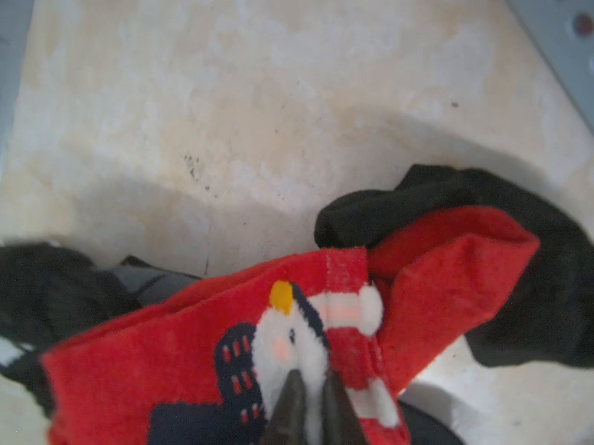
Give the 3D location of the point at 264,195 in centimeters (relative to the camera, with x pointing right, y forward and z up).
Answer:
(-1.6, 13.1, 1.3)

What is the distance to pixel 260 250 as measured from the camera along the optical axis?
0.14m

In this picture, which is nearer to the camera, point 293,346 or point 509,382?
point 293,346

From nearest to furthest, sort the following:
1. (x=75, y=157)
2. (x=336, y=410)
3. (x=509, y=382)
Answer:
(x=336, y=410)
(x=509, y=382)
(x=75, y=157)

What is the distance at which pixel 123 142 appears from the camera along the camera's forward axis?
5.38 inches

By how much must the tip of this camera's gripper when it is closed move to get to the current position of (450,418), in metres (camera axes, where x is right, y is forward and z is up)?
(0.079, 0.034, -0.044)

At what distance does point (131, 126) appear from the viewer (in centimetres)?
13.5

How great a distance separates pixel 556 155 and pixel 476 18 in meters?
0.07

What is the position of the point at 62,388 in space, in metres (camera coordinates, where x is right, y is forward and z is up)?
(-0.075, 0.080, -0.050)

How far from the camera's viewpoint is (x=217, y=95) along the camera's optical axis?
129 millimetres

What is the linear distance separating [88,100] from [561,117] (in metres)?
0.23

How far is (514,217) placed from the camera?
92 millimetres

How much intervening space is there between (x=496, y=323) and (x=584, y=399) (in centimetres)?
8.0

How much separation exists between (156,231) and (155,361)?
0.07 metres

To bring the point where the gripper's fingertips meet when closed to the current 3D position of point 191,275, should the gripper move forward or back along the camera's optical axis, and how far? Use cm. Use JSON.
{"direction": "forward", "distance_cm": 4.8}

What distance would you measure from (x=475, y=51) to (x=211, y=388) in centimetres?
16.6

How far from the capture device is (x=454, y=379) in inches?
4.92

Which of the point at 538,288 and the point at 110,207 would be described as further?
the point at 110,207

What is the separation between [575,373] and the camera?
11.4 centimetres

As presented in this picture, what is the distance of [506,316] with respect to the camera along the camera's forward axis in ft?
0.31

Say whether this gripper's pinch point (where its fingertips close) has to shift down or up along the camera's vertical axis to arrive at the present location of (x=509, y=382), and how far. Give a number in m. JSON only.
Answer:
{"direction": "down", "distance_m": 0.021}

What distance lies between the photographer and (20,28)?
130mm

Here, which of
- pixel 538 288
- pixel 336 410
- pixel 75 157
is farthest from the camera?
pixel 75 157

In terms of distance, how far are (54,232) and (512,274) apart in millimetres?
223

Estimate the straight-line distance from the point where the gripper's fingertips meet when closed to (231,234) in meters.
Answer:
0.08

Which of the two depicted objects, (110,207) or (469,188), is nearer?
(469,188)

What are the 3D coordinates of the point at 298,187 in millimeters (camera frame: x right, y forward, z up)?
(1, 128, 16)
